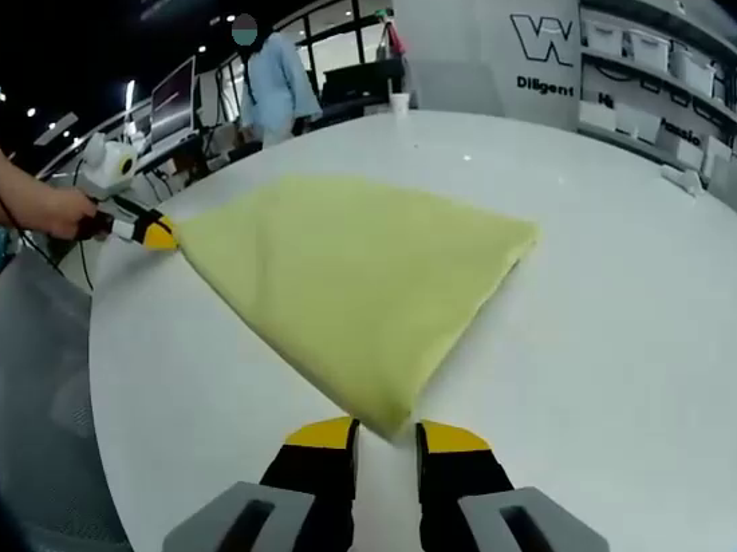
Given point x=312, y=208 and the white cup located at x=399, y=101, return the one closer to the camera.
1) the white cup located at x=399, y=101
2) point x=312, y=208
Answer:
2
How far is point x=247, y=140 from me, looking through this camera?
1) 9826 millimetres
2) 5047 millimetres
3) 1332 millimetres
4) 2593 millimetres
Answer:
4
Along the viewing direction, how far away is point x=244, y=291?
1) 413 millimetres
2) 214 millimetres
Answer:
2
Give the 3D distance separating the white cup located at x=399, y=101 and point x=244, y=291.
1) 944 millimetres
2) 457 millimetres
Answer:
1
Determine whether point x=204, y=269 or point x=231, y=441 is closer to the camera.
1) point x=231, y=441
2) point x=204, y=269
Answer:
1
